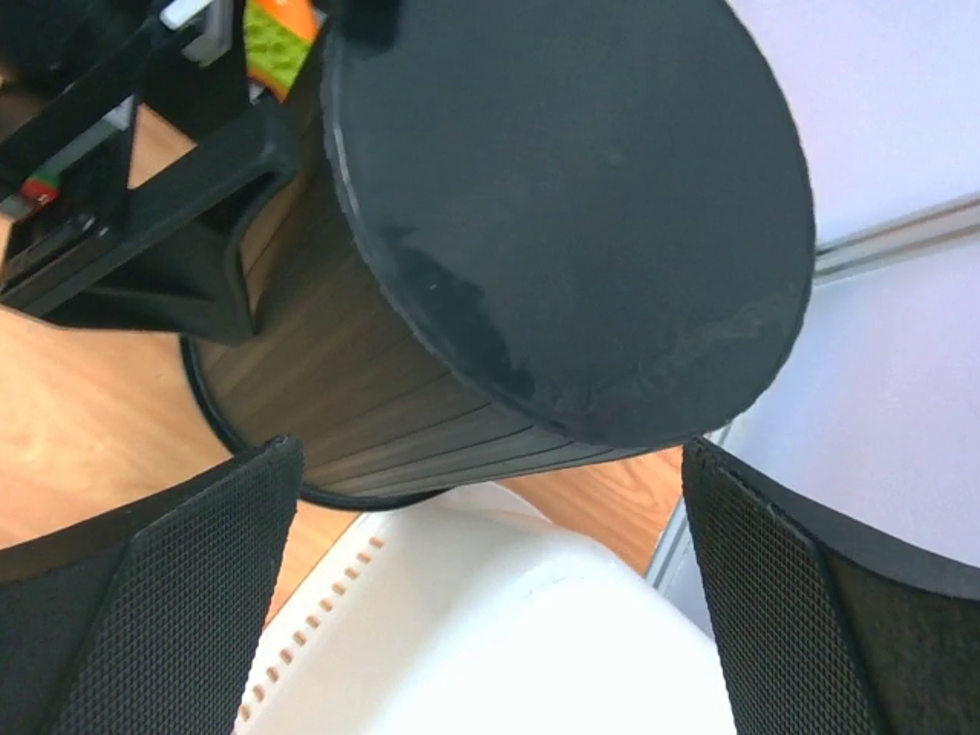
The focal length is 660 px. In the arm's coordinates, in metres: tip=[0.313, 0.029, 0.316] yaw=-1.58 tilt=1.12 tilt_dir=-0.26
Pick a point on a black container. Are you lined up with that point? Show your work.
Black container: at (529, 251)
Going straight down, the gripper lands at: (347, 468)
Offset right in the image ≈ 0.017 m
Offset up in the image ≈ 0.056 m
Image right, in the arm's axes = (cos(yaw), sin(yaw)) = (cos(-1.58), sin(-1.58)) = (-0.009, -1.000)
Image up, in the arm's axes = (-sin(yaw), cos(yaw)) = (1.000, -0.009)
Move = offset right * image right + offset up * image up = 0.017 * (-0.009, -1.000) + 0.056 * (1.000, -0.009) = (0.056, -0.018) m
New position = tip + move = (0.313, 0.029) + (0.056, -0.018) = (0.369, 0.011) m
Distance to move = sqrt(0.056^2 + (-0.018)^2) = 0.059 m
Lined up (within 0.02 m)? 0.059 >= 0.02, so no
